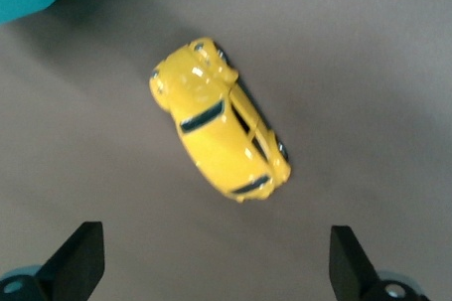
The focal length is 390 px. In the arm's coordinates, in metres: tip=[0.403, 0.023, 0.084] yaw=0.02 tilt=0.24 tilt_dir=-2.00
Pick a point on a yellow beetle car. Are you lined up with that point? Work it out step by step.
Yellow beetle car: at (228, 139)
Going straight down, the gripper lands at: (234, 177)
Gap right in the image ≈ -0.004 m
Gap up in the image ≈ 0.023 m
Image right, in the arm's axes = (cos(yaw), sin(yaw)) = (cos(0.02), sin(0.02)) = (1.000, 0.020)
Image up, in the arm's axes = (-sin(yaw), cos(yaw)) = (-0.020, 1.000)
Move = gap right * image right + gap up * image up = -0.004 * (1.000, 0.020) + 0.023 * (-0.020, 1.000) = (-0.004, 0.023) m
Target = tip + move = (0.403, 0.023) + (-0.004, 0.023) = (0.399, 0.046) m
Distance to move = sqrt((-0.004)^2 + 0.023^2) = 0.023 m
Lined up (within 0.02 m)? 0.023 >= 0.02, so no
